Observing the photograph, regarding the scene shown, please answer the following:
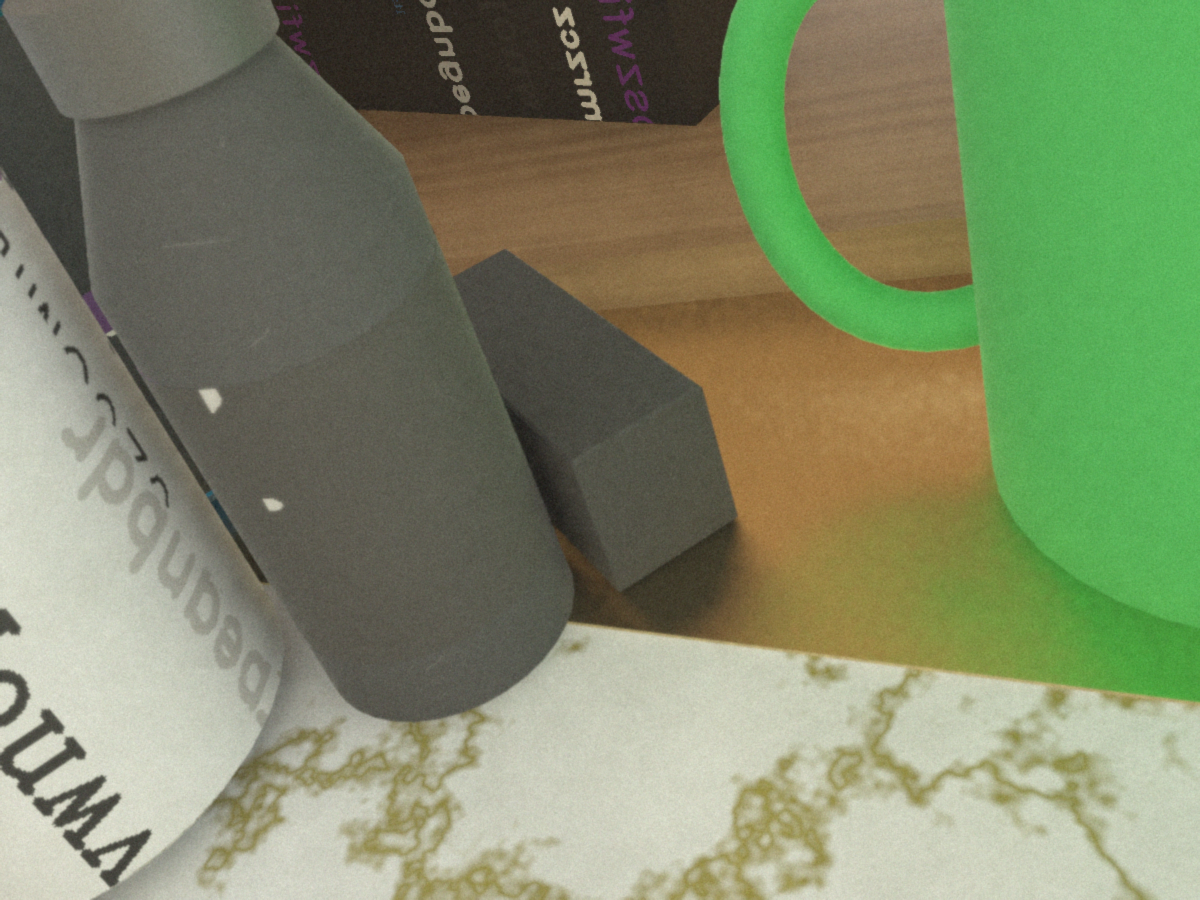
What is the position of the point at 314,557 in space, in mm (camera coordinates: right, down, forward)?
(-42, 16, 184)

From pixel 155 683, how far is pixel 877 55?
0.24 meters

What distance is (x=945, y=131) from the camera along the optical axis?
0.28m

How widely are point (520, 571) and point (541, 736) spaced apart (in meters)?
0.03

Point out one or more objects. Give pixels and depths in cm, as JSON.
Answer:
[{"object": "bottle", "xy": [306, 346], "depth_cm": 16.2}]

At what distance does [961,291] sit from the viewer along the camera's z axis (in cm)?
20.5

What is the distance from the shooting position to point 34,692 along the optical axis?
0.17 metres

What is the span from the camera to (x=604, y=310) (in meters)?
0.29

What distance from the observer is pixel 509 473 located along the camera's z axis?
196mm

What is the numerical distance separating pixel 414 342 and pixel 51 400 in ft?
0.16

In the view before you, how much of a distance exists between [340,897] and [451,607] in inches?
1.79

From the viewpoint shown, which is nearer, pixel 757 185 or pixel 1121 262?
pixel 1121 262

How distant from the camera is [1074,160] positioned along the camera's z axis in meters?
0.15

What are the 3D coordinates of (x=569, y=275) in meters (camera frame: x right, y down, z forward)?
(-0.007, -0.040, 0.286)

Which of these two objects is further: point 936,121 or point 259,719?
point 936,121

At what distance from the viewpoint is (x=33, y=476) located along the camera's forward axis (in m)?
0.17

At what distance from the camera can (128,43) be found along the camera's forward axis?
14.4cm

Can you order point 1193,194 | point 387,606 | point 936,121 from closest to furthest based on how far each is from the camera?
point 1193,194, point 387,606, point 936,121
